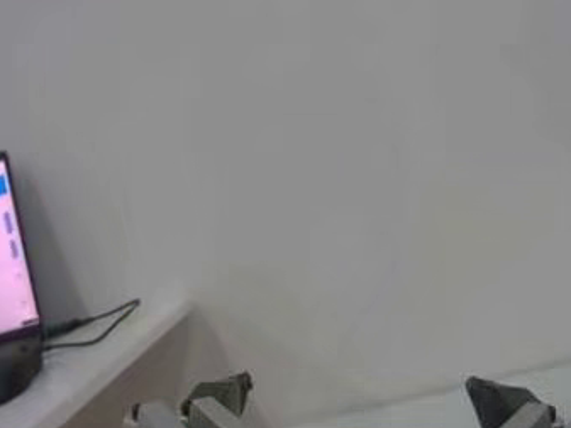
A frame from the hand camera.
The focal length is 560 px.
Operator: How far does the spot at pixel (x=9, y=104) lie from the point of view of this shot? Report lengths in centimetres. Reply in plain English.
Robot: 76.7 centimeters from the camera.
Operator: When you look at this picture and think about how far things are from the camera, which would you say is nearer, the spot at pixel (x=102, y=117) or the spot at pixel (x=449, y=21)? Reply in plain English.
Robot: Should be the spot at pixel (x=449, y=21).
Operator: Give me the depth of the spot at pixel (x=509, y=244). Report lengths in centimetres. Reply in plain English.
Robot: Estimated at 62.9 centimeters.
Operator: How far does the camera sit from the spot at pixel (x=119, y=141)? Report lengths in centimetres. Reply in plain English.
Robot: Estimated at 73.6 centimeters.
Operator: Checking: how far is the spot at pixel (x=234, y=197) from my camera right now? Report lengths in centimetres. Reply in plain English.
Robot: About 70.6 centimeters.
